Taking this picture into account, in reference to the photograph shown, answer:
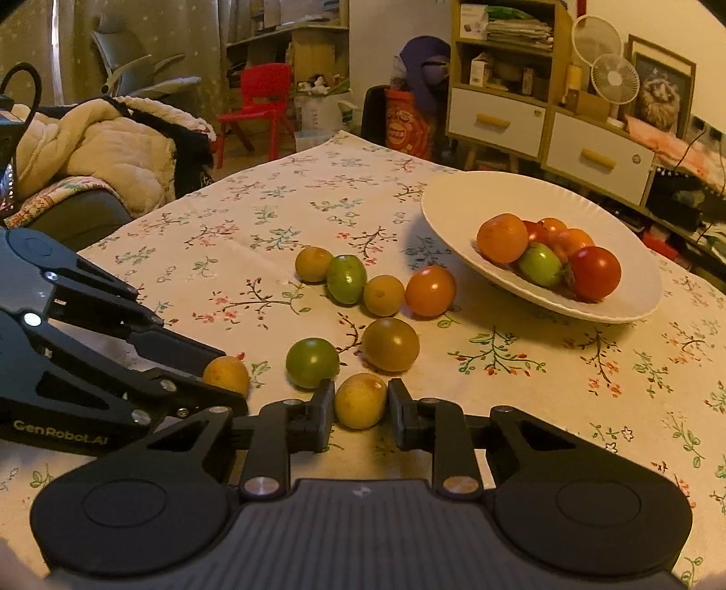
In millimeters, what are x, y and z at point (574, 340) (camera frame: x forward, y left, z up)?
(188, -140, -20)

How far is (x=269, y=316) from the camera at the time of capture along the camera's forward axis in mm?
216

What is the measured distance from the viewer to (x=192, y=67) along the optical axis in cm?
155.2

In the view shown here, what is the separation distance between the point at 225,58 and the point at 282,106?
0.929m

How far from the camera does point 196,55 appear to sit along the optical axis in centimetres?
151.3

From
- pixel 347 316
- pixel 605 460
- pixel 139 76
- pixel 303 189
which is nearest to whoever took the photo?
pixel 605 460

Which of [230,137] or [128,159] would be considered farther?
[230,137]

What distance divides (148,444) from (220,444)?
0.020 metres

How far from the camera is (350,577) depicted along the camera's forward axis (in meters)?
0.034

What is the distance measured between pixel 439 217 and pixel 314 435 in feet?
0.609

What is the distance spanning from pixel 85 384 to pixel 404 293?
17.6cm

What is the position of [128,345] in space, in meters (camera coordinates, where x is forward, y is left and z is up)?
(0.188, 0.157, -0.024)

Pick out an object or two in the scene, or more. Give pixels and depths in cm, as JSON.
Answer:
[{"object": "olive-brown tomato", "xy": [390, 344], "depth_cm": 17.1}, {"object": "green tomato", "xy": [311, 361], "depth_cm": 16.4}, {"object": "yellowish round fruit", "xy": [360, 400], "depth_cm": 14.6}]

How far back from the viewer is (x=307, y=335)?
0.202 meters

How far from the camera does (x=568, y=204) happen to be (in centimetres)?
27.7

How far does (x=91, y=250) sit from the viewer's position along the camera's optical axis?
0.291m

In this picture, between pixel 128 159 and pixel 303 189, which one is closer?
pixel 303 189

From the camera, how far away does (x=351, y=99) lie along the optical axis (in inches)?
57.68
